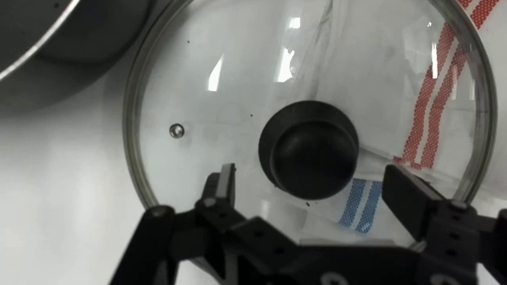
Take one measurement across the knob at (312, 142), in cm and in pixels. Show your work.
True span ≈ 6.0 cm
Edges: (288, 192), (331, 105)
Apparent span = √((331 - 288)² + (192 - 105)²) = 97 px
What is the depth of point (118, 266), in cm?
8.5
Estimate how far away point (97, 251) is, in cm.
22.7
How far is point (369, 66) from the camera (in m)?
0.18
